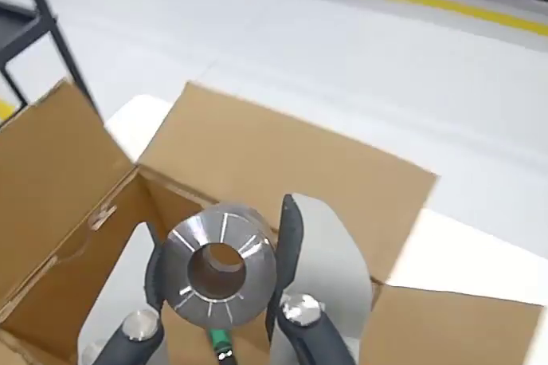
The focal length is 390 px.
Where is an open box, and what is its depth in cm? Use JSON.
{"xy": [246, 162], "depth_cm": 42.4}
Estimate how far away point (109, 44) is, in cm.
195.8
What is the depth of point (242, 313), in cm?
11.9
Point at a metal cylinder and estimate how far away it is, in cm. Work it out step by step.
Pixel: (189, 292)
Endpoints: (219, 204), (219, 328)
Size in the image = 328 - 204 = 124 px
Physical size: about 3.8 cm
Depth = focal length * physical size / size in the image = 390 * 3.8 / 124 = 12.0 cm
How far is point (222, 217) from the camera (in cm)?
11.8
